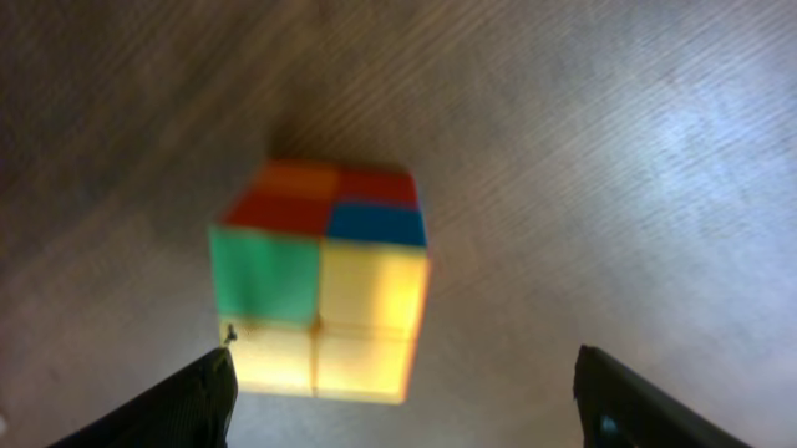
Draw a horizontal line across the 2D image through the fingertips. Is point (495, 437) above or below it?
below
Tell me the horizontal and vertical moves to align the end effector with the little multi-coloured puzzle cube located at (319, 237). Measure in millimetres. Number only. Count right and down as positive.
-17, -29
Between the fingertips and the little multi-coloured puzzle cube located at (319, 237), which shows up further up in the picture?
the little multi-coloured puzzle cube located at (319, 237)
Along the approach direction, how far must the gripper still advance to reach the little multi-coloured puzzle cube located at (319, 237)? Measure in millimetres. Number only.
12
